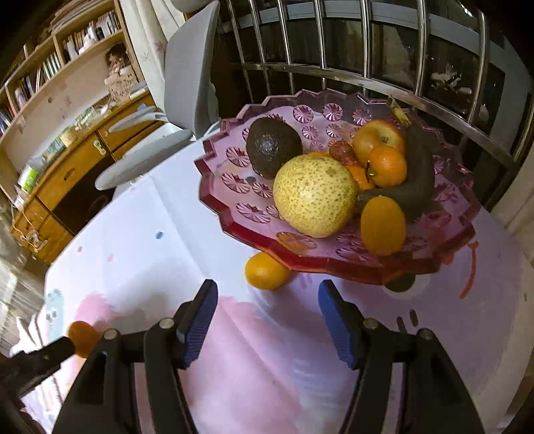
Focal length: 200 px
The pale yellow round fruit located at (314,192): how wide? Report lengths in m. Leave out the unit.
0.062
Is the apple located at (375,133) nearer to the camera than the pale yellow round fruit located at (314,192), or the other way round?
pale yellow round fruit
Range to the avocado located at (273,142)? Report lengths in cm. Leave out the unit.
17.5
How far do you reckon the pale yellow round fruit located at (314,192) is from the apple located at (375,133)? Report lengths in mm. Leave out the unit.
118
